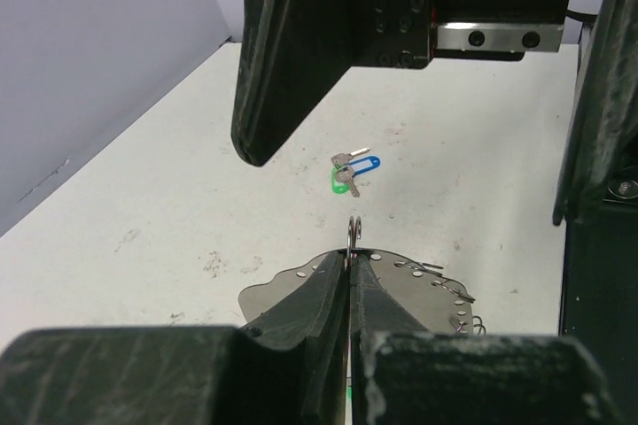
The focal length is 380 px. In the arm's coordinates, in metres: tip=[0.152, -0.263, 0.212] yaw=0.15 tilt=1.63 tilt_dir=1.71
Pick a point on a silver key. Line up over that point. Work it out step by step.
Silver key: pixel (341, 158)
Spot straight below the gripper: (396, 414)
Offset right in the image: about -0.057 m
Offset up in the image: about 0.314 m
Image right, in the arm's axes = (cos(yaw), sin(yaw)) = (cos(0.15), sin(0.15)) = (0.989, 0.149)
Image up, in the arm's axes = (-sin(yaw), cos(yaw)) = (-0.149, 0.989)
Move = offset right * image right + offset up * image up = -0.057 * (0.989, 0.149) + 0.314 * (-0.149, 0.989) = (-0.103, 0.302) m
Target = tip + move = (0.152, -0.263) + (-0.103, 0.302) = (0.049, 0.039) m
Length of the move = sqrt((-0.103)^2 + 0.302^2) = 0.319 m
Lined up to begin with (within 0.02 m)? 0.319 >= 0.02, so no
